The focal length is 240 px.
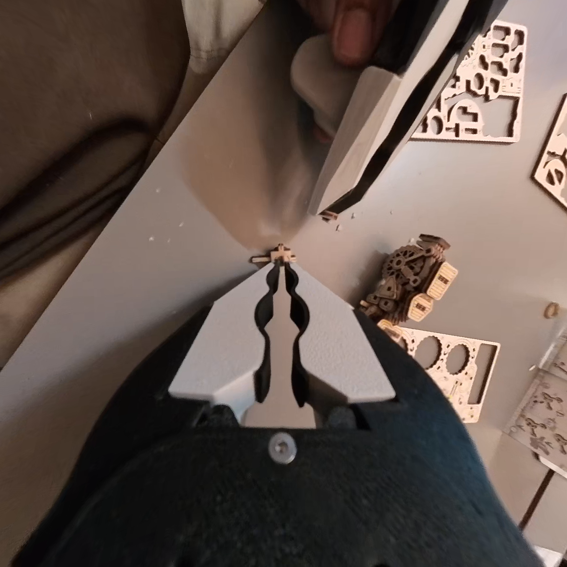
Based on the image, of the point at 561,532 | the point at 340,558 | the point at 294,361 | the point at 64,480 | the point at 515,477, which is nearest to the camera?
the point at 340,558

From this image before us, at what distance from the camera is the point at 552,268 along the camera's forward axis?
268 millimetres

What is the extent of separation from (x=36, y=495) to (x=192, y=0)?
0.314 m

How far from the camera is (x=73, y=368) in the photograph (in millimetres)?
137

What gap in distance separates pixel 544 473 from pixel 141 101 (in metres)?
0.600

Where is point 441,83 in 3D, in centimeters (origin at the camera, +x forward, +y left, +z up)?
(12.6, -8.4, 10.6)

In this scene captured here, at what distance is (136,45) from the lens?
131 millimetres

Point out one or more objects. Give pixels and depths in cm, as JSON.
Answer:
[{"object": "disc", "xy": [330, 217], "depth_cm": 13.9}]

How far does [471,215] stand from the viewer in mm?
219

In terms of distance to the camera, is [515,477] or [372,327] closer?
[372,327]

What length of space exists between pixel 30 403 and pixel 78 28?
0.642ft

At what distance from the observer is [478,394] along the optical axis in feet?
0.844

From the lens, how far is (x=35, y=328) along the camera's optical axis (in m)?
0.129

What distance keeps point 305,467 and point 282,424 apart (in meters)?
0.158

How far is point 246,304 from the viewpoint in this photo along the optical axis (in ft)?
0.316

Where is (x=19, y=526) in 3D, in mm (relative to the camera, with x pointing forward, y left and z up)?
(139, 154, -142)

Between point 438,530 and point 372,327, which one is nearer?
point 438,530

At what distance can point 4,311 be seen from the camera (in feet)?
0.415
